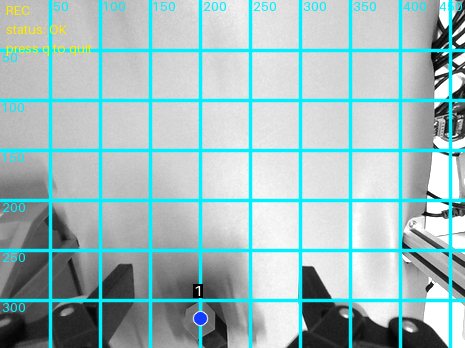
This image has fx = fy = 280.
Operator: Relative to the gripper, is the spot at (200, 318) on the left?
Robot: yes
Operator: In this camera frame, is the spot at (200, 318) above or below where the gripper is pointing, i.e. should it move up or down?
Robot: down
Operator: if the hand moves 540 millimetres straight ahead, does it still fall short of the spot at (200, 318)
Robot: no
